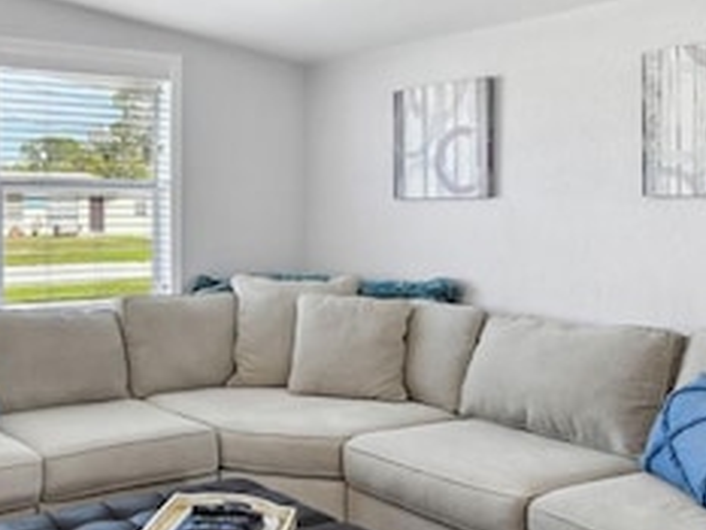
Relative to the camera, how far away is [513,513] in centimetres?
279

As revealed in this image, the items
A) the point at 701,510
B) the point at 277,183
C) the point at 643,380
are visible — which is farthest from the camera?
the point at 277,183

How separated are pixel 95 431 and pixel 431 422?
127 cm

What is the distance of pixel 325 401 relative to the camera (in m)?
3.73

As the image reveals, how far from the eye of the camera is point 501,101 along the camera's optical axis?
4.00 meters

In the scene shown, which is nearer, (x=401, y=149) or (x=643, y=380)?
(x=643, y=380)

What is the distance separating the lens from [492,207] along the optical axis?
4.06m

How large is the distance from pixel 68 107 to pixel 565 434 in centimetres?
247

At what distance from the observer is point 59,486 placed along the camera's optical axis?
9.30 ft

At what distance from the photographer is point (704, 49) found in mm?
3380

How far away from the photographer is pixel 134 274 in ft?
14.1

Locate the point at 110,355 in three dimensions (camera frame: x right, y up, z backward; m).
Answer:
(-1.02, -0.39, -3.63)

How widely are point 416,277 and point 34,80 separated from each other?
2.00 m

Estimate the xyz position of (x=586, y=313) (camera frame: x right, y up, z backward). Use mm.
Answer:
(837, -173, -3796)

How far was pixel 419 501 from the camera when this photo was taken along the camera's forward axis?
301 cm

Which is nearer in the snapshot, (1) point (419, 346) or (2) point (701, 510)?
(2) point (701, 510)

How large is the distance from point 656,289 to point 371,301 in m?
1.04

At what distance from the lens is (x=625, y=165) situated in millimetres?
3642

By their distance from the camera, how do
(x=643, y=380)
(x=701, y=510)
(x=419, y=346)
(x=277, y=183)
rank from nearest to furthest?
(x=701, y=510) → (x=643, y=380) → (x=419, y=346) → (x=277, y=183)

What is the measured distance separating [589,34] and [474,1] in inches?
17.2

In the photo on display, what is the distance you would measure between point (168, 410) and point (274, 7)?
1800 mm

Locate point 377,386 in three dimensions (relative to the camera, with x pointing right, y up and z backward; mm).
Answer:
(64, -488, -3813)

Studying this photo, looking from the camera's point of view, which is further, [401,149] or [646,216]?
[401,149]
